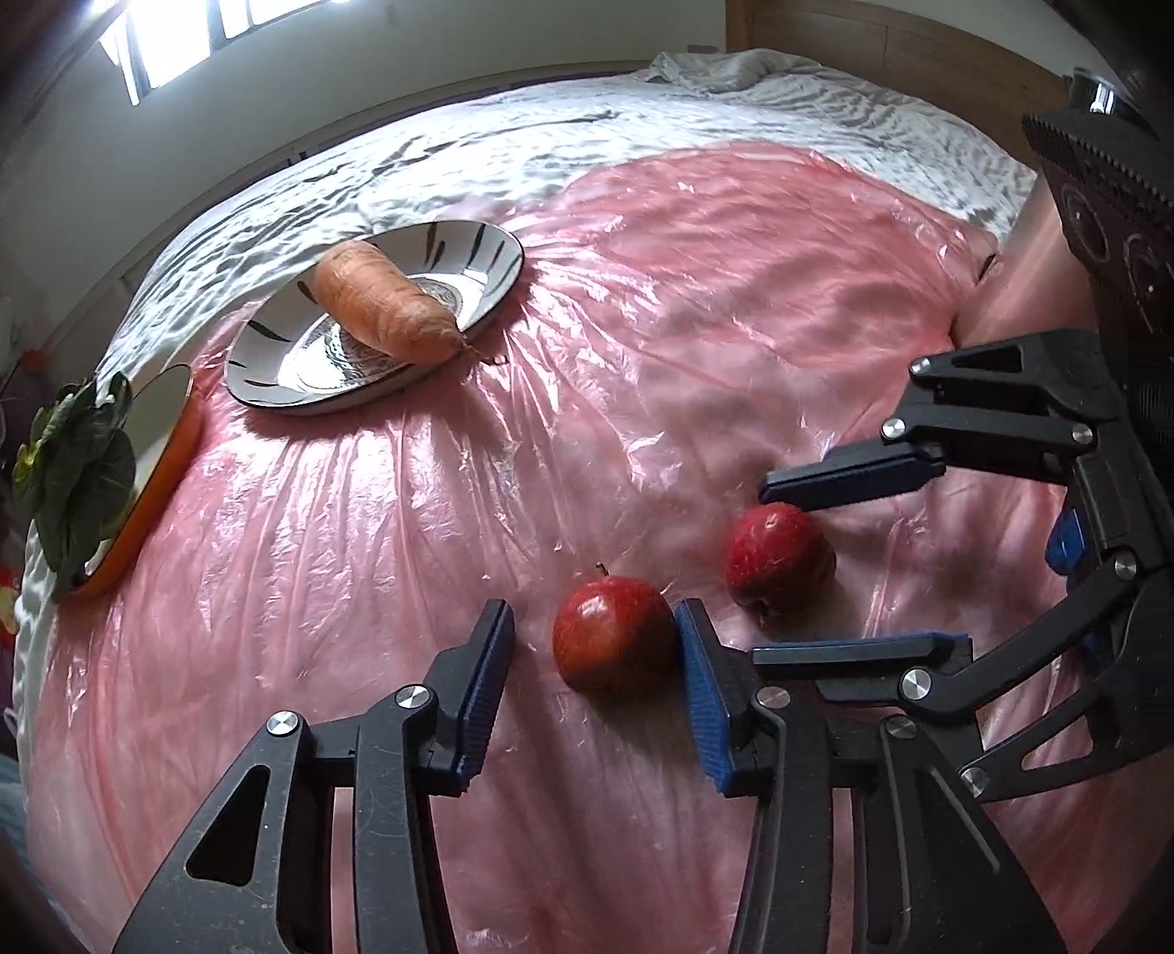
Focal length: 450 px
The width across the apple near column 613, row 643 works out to three centimetres.
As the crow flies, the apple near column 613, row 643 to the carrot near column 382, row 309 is sixteen centimetres.
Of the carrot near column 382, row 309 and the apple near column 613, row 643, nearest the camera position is the apple.
